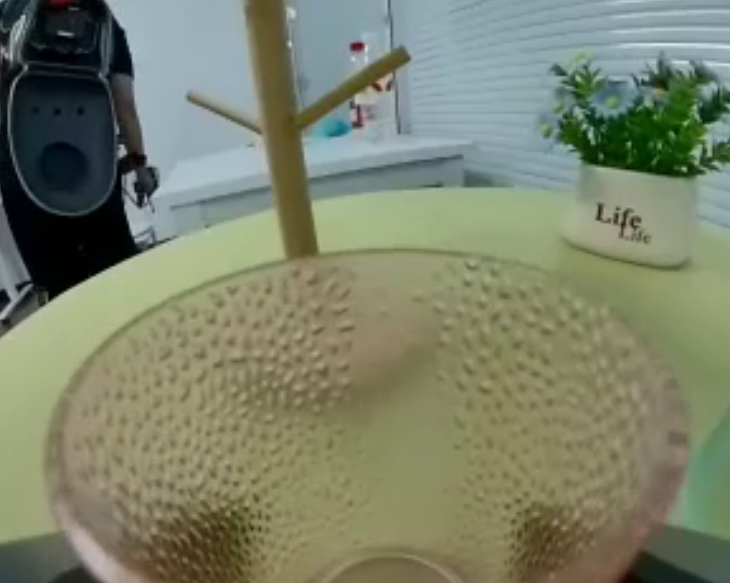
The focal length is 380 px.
Operator: Given 60 centimeters, is point (647, 117) nearer the camera than that?
Robot: Yes.
Operator: How far does the camera sit from point (158, 102) in centimetres?
Robot: 244.3 centimeters.
Operator: What distance is point (358, 62) from the camera at in centimetres?
Robot: 77.6 centimeters.
Operator: Compute the norm of the vector from point (482, 36) to point (601, 150). I need it in centimetres.
Robot: 56.8 centimeters.
Operator: Looking at this photo, would you say point (181, 153) is nearer to the camera than point (482, 36)?
Robot: No.
Operator: Need depth of point (280, 34) from the camera. I need it in centimetres.
Robot: 17.4 centimeters.
Operator: Please verify whether the lens is less than 20 centimeters from point (601, 150).
Robot: No.
Operator: how far away is point (158, 102) from point (280, 34)
I need it in centimetres.
Robot: 295.4 centimeters.
